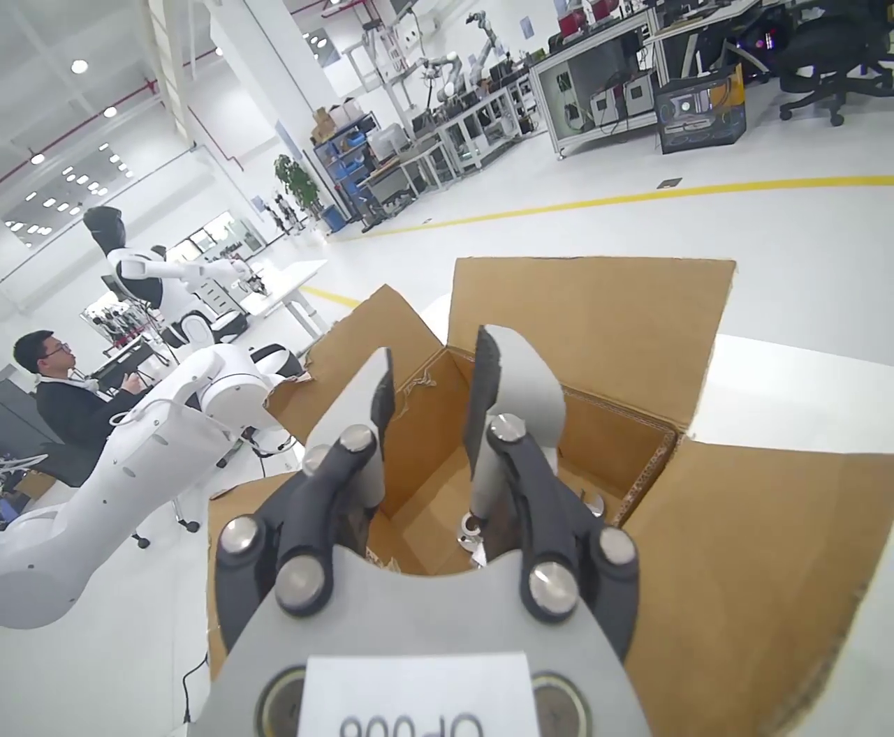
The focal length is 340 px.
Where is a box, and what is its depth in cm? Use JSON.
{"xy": [700, 111], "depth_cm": 201.4}
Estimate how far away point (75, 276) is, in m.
5.351
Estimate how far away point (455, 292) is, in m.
0.460
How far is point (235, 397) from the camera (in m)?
0.395
